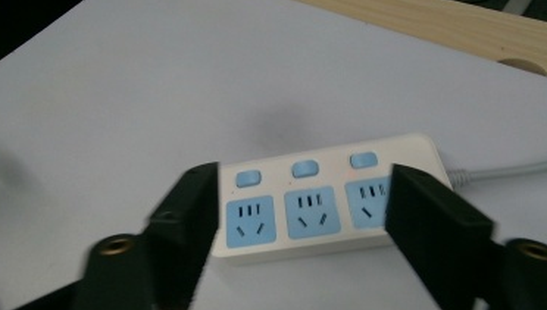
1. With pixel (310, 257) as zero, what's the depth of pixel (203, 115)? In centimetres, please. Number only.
9.0
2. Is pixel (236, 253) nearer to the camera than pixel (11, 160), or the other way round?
pixel (236, 253)
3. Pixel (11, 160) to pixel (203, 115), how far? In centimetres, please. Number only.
21.8
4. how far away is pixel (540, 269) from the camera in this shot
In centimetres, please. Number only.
6.0
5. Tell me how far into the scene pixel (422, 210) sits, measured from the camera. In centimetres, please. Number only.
8.3
